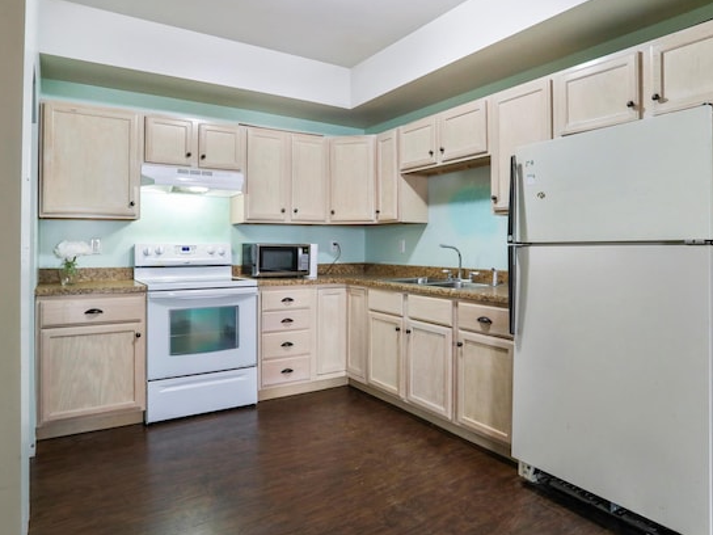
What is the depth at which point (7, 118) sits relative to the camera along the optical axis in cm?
103

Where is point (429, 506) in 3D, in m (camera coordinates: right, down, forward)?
(0.33, 1.08, 2.08)

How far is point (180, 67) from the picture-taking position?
3.26 meters

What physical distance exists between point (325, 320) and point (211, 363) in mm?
980

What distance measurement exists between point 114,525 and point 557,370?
2038 mm

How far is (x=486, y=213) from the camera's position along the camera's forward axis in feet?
11.1

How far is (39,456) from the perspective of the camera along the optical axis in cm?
252

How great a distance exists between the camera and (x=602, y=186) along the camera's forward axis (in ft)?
6.38

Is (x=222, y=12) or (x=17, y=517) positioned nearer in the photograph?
(x=17, y=517)

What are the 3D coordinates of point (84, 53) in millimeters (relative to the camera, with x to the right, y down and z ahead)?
(-1783, -1405, 2934)

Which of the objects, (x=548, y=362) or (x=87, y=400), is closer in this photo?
(x=548, y=362)

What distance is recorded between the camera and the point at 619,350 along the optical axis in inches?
74.7

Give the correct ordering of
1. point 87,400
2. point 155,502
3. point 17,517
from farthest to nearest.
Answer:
point 87,400, point 155,502, point 17,517

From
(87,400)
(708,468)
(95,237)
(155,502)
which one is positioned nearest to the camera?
(708,468)

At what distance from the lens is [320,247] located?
4.48 meters

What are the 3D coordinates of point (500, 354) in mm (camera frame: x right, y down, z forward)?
(778, 473, 2511)

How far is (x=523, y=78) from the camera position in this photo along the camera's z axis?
3.22m

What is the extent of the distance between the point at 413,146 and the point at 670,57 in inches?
69.7

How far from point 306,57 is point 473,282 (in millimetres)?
2288

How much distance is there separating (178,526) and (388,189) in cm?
282

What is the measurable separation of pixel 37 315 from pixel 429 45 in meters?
3.10

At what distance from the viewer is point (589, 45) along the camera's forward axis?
280cm

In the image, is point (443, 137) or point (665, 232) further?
point (443, 137)
